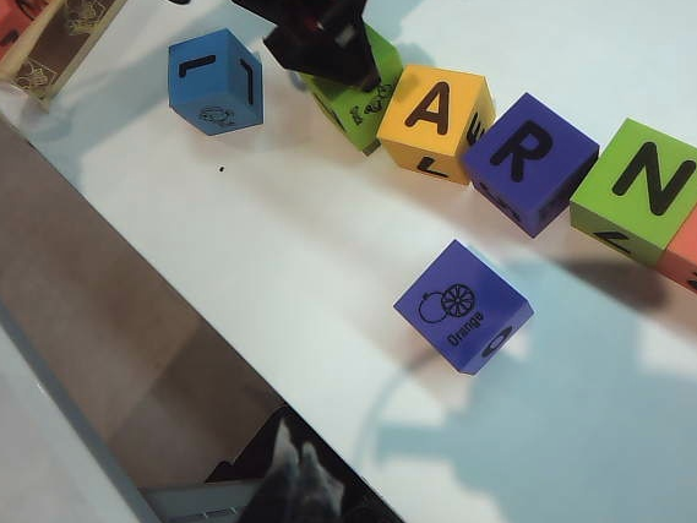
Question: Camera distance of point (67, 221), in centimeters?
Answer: Measured from the camera, point (67, 221) is 171.0 centimeters away.

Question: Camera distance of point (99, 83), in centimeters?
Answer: Measured from the camera, point (99, 83) is 52.4 centimeters away.

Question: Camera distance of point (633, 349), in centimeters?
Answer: Measured from the camera, point (633, 349) is 31.5 centimeters away.

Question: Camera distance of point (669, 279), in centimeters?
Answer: Measured from the camera, point (669, 279) is 31.5 centimeters away.

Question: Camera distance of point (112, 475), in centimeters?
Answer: Measured from the camera, point (112, 475) is 45.3 centimeters away.

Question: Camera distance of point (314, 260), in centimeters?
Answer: Measured from the camera, point (314, 260) is 40.2 centimeters away.

